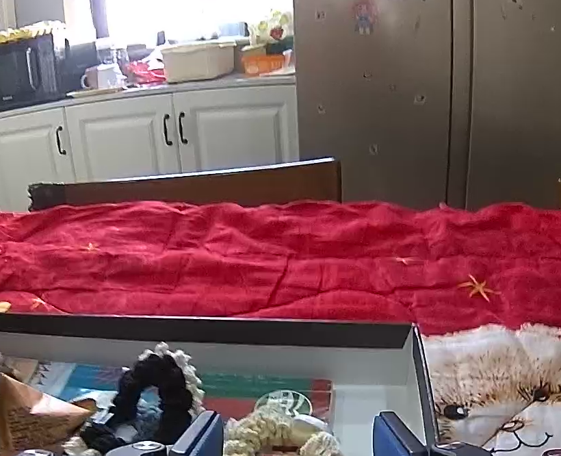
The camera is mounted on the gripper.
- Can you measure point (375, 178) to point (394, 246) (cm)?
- Around 91.9 centimetres, point to point.
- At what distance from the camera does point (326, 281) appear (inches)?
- Close to 15.2 inches.
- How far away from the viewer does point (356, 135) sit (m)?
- Point (356, 135) sits about 1.299 metres away.
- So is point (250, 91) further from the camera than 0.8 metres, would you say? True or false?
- True.
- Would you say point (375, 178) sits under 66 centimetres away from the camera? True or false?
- False.
